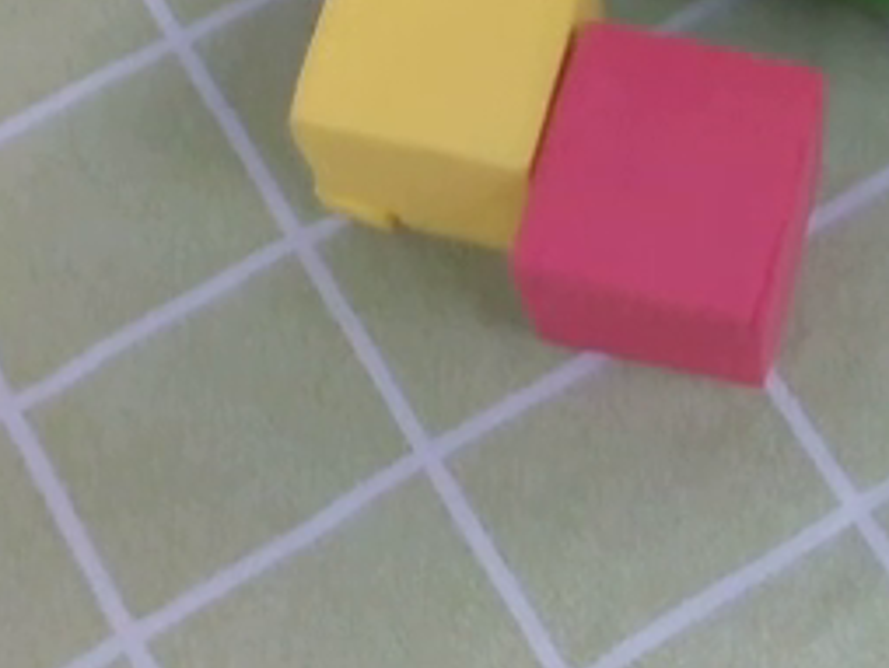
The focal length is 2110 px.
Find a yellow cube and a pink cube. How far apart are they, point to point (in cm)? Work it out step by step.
Yellow cube: pixel (446, 26), depth ≈ 30.5 cm
Pink cube: pixel (670, 197), depth ≈ 29.3 cm
Difference in the image plane ≈ 4.1 cm
Depth difference = 30.5 - 29.3 = 1.2 cm
Distance = √(difference in the image plane² + depth difference²) = √(4.1² + 1.2²) = 4.3 cm
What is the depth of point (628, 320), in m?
0.30
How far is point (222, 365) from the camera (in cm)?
32.5
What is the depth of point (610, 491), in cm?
31.6
